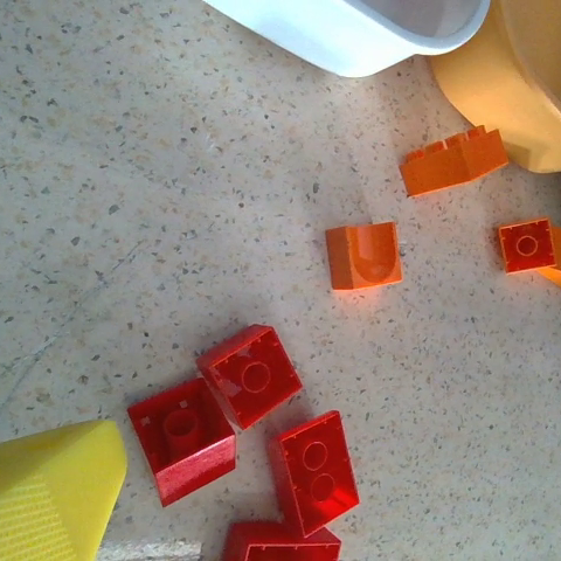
Q1. What's the approach distance from the fingertips to the tall orange wedge-shaped plastic brick @ <361, 251>?
Options: 22.3 centimetres | 14.4 centimetres
A1. 14.4 centimetres

Q2. Tell me which way, left or right, the TCP should go for the red lego @ <185, 433>.
Options: left | right
A2. left

Q3. from the fingertips, is the white tub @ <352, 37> under 8 centimetres away
Options: No | Yes
A3. No

